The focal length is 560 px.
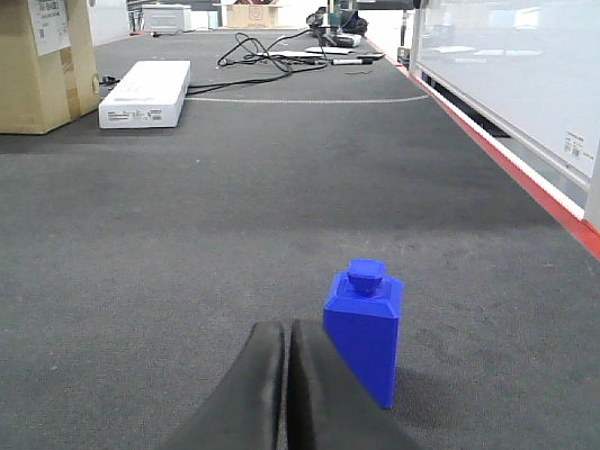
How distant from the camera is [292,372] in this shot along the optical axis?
103mm

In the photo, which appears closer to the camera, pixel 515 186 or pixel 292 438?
pixel 292 438

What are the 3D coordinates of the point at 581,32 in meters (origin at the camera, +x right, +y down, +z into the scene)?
(0.352, -0.242, 0.710)

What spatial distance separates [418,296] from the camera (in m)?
0.495

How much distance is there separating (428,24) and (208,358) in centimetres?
143.2

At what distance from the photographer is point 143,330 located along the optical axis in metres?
0.442

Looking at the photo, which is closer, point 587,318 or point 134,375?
point 134,375

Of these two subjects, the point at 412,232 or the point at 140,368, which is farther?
the point at 412,232

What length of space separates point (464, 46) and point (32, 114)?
89.1cm

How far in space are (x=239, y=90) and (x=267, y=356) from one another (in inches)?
54.67

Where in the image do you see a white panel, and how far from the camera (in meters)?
[536,50], 0.849 meters

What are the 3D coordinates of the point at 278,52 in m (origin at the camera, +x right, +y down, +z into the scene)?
(-0.084, -0.687, 2.210)

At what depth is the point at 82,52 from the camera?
1.116 meters

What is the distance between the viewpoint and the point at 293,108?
4.034 ft

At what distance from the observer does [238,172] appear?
0.809 m

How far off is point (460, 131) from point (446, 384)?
738 millimetres

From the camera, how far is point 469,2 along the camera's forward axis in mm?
1211

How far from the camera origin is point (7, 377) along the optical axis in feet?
1.269
